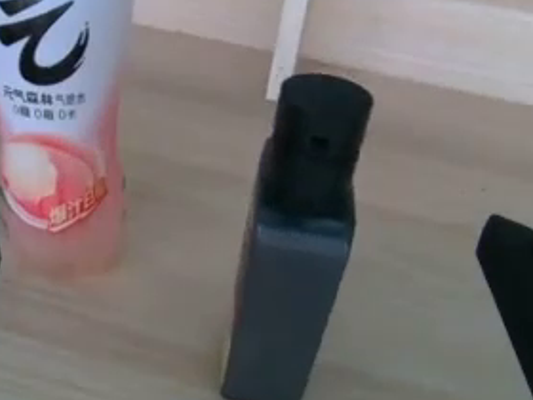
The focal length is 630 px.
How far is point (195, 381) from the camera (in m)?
0.297
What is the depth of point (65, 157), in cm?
28.2
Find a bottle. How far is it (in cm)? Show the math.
Position in the image: (303, 206)
Endpoints: (247, 231), (349, 252)
Size in pixels = √((349 - 247)² + (252 - 231)²) = 104 px
Actual size ≈ 3.5 cm
Distance = focal length · actual size / size in pixels = 630 · 3.5 / 104 = 21.2 cm
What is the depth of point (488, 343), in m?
0.332
